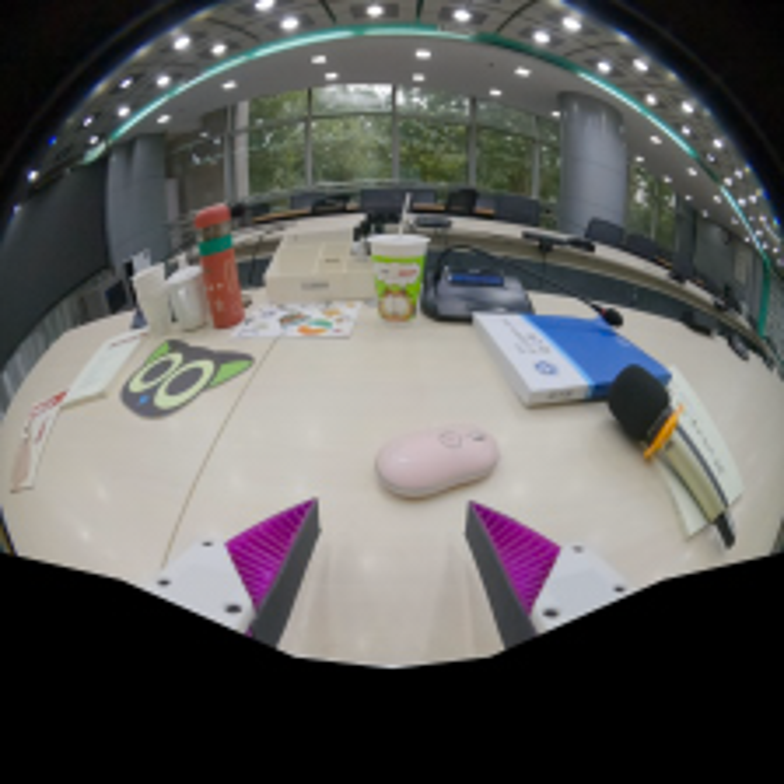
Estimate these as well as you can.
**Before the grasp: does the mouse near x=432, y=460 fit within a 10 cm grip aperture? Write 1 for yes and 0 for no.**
1

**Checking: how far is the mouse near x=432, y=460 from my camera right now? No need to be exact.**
About 23 cm

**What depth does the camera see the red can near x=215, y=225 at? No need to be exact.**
About 38 cm

